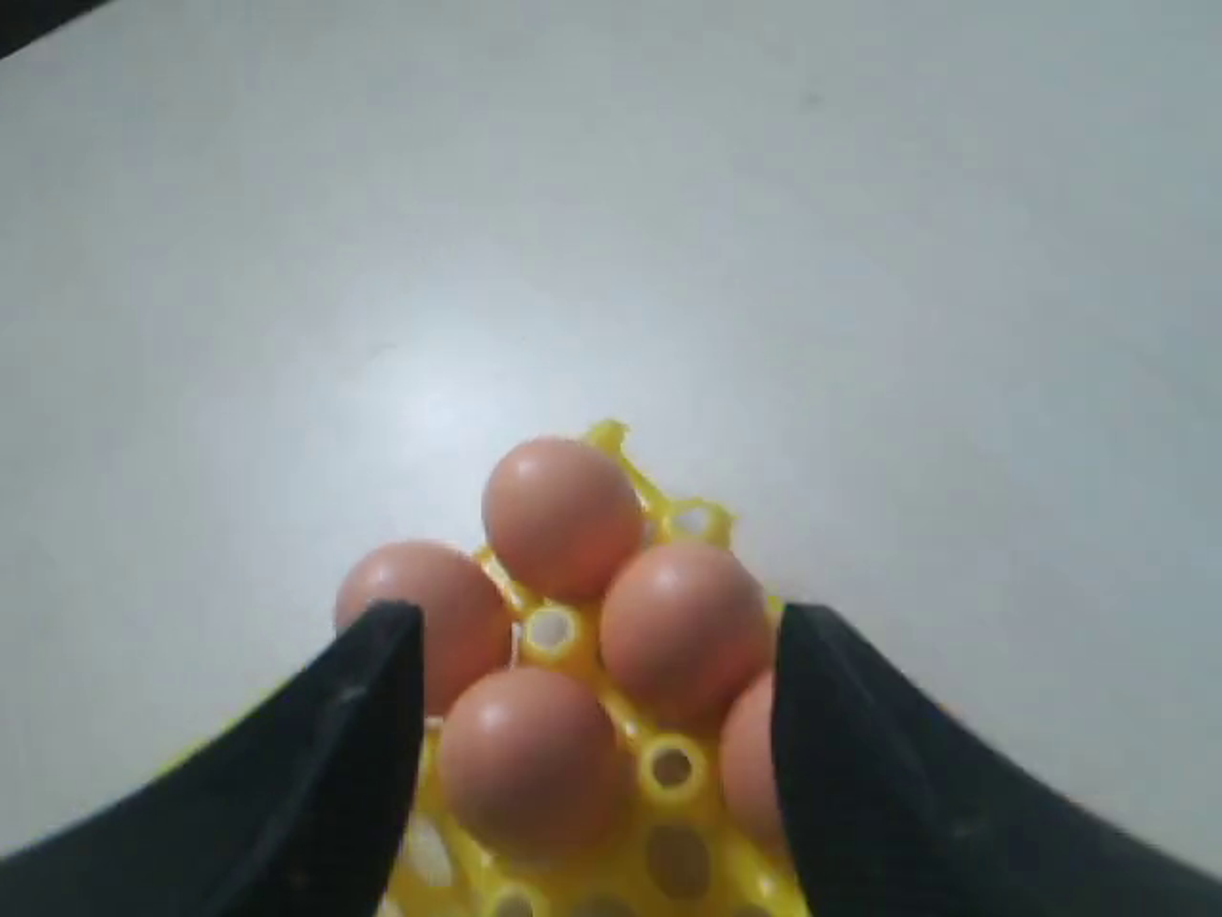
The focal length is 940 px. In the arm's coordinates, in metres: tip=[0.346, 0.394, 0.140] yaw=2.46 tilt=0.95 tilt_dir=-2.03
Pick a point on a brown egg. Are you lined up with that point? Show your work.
Brown egg: pixel (562, 507)
Going straight down, the gripper lands at: (735, 812)
Gap right in the picture ≈ -0.037 m
Gap up in the picture ≈ 0.071 m
Picture right, in the arm's axes = (cos(yaw), sin(yaw)) = (cos(2.46), sin(2.46)) = (-0.777, 0.630)
Picture up, in the arm's axes = (-sin(yaw), cos(yaw)) = (-0.630, -0.777)
Move = gap right * picture right + gap up * picture up = -0.037 * (-0.777, 0.630) + 0.071 * (-0.630, -0.777) = (-0.016, -0.078) m
New position = tip + move = (0.346, 0.394) + (-0.016, -0.078) = (0.330, 0.316) m
Length of the move = sqrt((-0.016)^2 + (-0.078)^2) = 0.080 m
Lined up (within 0.02 m)? 0.080 >= 0.02, so no
